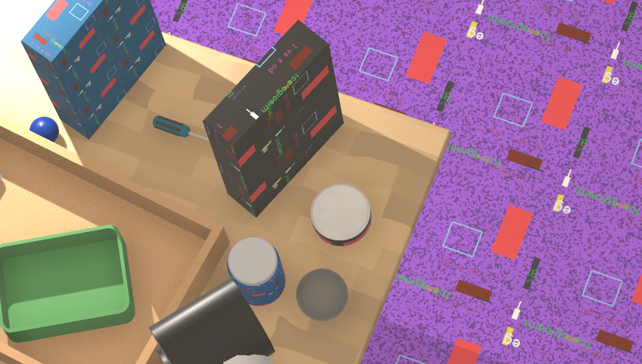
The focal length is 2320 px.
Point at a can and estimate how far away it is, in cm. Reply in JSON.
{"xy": [341, 214], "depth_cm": 327.1}
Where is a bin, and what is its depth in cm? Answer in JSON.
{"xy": [65, 283], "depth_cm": 329.9}
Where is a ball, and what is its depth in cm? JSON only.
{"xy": [45, 128], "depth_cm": 334.2}
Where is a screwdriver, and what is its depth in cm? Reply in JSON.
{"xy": [174, 127], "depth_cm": 335.2}
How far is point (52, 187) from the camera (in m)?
3.353
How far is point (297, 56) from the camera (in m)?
3.074
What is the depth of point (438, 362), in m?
4.045
